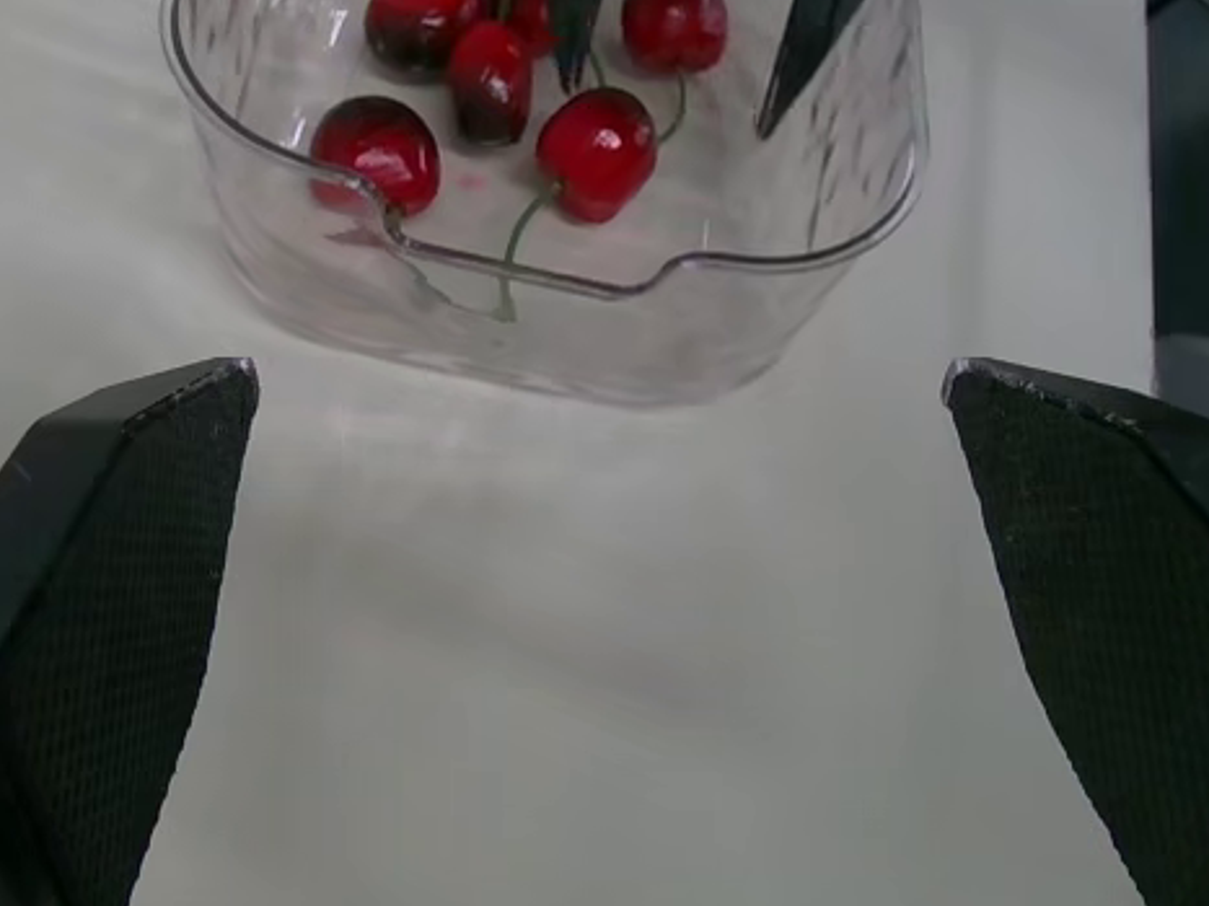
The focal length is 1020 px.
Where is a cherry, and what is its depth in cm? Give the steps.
Position in the image: (671, 6)
Edge pixels: (622, 18), (726, 18)
Size in pixels = 726 - 622 = 104 px
True size ≈ 3.0 cm
Distance from the camera = focal length × true size / size in pixels = 1020 × 3.0 / 104 = 29.4 cm
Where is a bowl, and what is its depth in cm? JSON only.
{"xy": [423, 291], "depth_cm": 23.6}
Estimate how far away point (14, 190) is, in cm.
25.0
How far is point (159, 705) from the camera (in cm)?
7.5
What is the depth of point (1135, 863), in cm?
7.2
